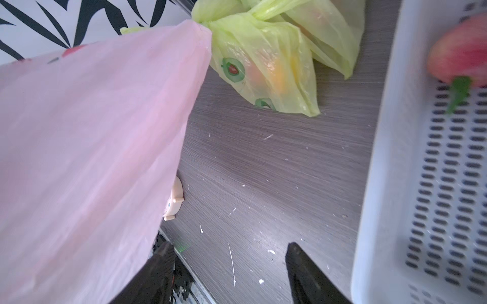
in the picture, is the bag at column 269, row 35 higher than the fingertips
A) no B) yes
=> B)
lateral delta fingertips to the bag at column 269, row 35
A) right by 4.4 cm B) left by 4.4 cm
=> A)
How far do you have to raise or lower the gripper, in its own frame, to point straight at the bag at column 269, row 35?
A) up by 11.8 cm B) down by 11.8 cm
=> A)
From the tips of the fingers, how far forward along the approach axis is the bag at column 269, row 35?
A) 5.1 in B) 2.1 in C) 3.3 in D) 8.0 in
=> D)
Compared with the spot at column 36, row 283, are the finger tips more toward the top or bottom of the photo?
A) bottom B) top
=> B)
